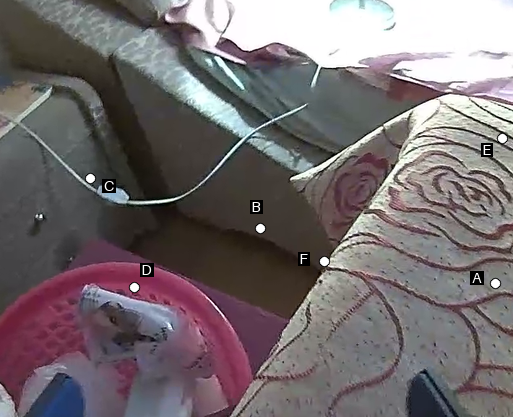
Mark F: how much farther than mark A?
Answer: 666 mm.
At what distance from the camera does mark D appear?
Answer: 278 mm.
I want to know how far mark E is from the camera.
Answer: 215 mm.
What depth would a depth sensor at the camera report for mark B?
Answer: 871 mm.
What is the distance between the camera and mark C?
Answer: 829 mm.
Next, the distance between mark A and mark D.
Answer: 213 mm.
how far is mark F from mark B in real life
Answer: 139 mm.
